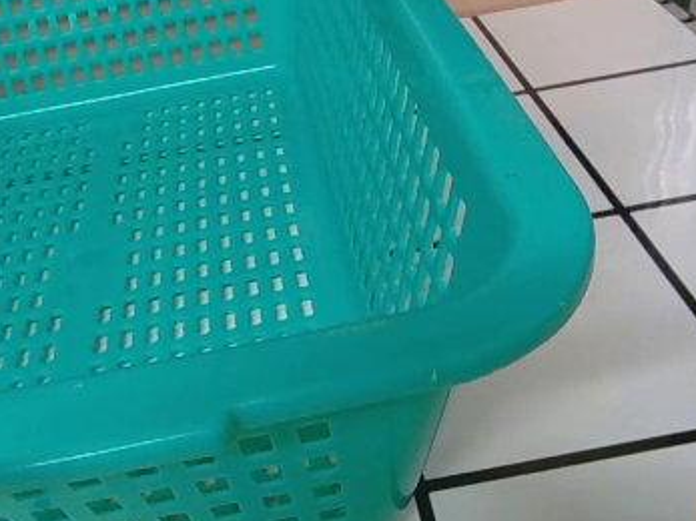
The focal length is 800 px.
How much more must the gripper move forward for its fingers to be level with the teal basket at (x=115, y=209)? 237 mm along the approach axis.
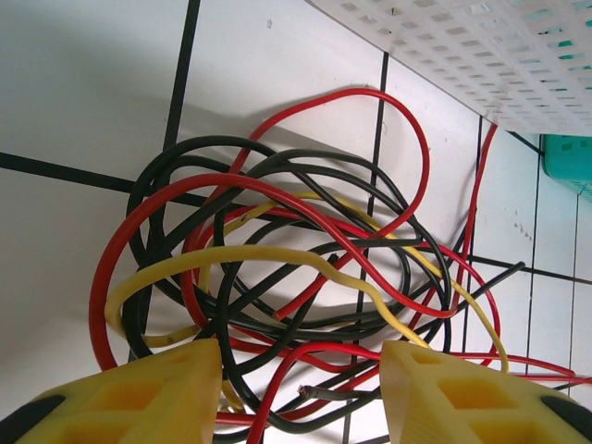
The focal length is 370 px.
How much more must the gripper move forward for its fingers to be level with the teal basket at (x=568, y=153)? 214 mm along the approach axis.
